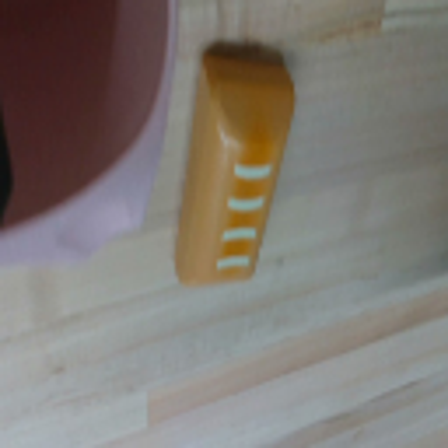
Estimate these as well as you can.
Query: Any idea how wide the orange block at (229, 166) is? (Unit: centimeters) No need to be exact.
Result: A gripper closing on the orange block at (229, 166) needs an opening of about 4 centimeters.
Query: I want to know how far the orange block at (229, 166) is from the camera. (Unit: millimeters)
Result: The orange block at (229, 166) has a depth from the camera of 206 millimeters.
